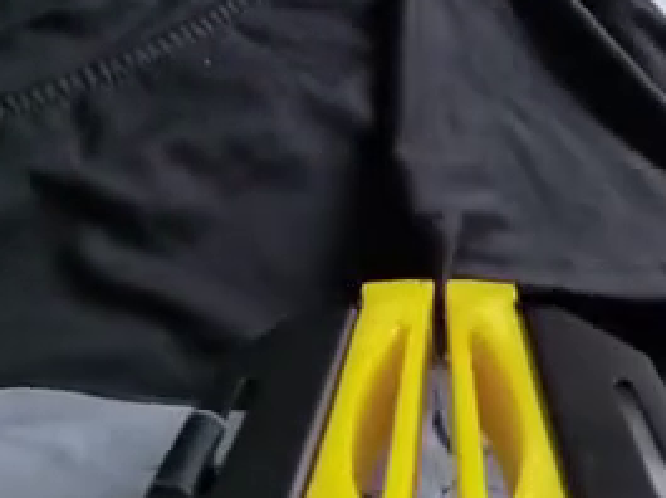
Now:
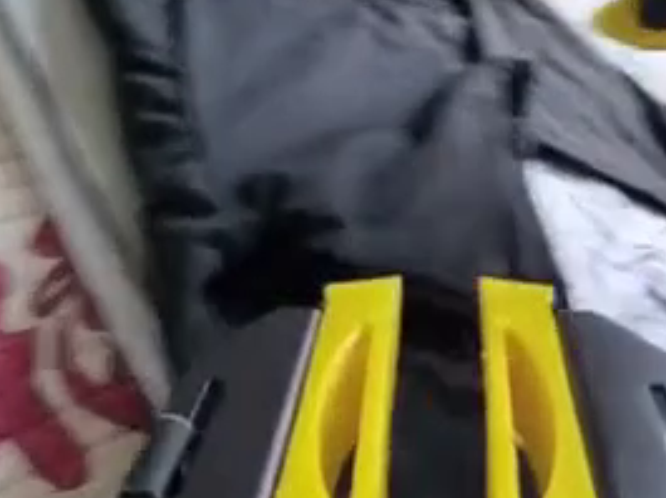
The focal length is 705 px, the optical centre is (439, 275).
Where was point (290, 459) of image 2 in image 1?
moved
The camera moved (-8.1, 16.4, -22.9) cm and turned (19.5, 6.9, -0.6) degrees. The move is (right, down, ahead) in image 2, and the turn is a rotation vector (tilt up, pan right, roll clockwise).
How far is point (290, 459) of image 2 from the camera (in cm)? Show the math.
Match in image 1: it moved, so can't triangulate
Estimated depth ≈ 8.6 cm
